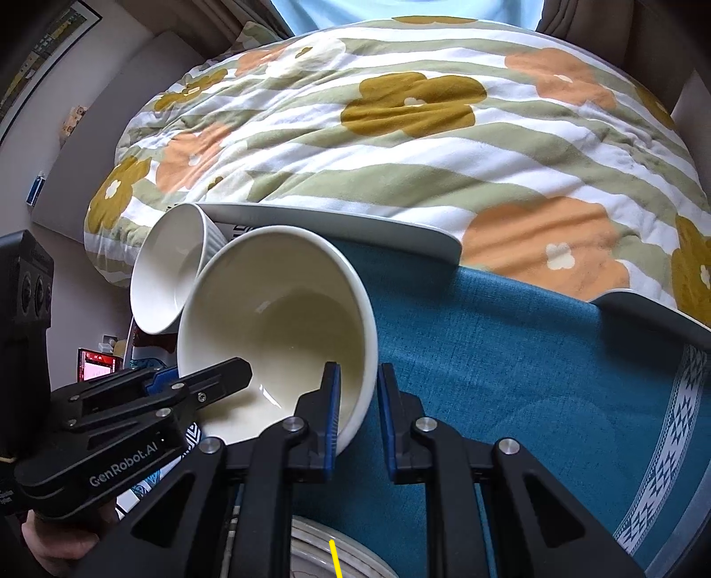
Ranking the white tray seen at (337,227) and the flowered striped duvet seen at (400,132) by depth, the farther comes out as the flowered striped duvet.
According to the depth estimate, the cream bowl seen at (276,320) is 0.164 metres from the camera.
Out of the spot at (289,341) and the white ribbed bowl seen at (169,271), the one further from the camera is the white ribbed bowl seen at (169,271).
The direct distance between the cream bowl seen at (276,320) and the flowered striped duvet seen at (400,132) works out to 0.400 metres.
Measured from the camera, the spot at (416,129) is 0.387 metres away.
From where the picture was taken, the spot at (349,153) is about 0.415 metres away.
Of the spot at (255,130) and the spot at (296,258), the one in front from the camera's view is the spot at (296,258).
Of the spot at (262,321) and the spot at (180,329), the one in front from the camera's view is the spot at (180,329).
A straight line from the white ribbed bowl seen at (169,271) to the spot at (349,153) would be 0.346 metres long.
